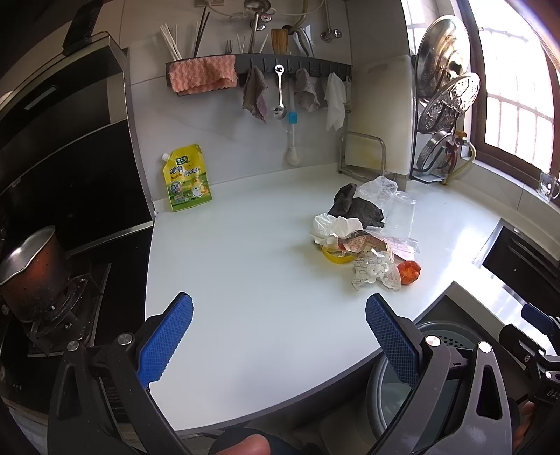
8 inches: is the white counter at (245, 280) farther than that from the camera? True or false? Answer: True.
The orange peel at (408, 272) is how far from the camera? Report lengths in inches. Answer: 11.4
Range to the spot at (222, 309)? Report lengths in inches. Answer: 11.2
Please tell me the depth of the printed wrapper at (364, 243) as seen from the camera. Report lengths in inches. Answer: 12.6
What is the distance between the camera and the yellow seasoning pouch at (187, 179)? Report lengths in inches. Answer: 22.1
From this vantage point, how far off is the dark rag at (357, 208)? Report lengths in inches. Answer: 17.2
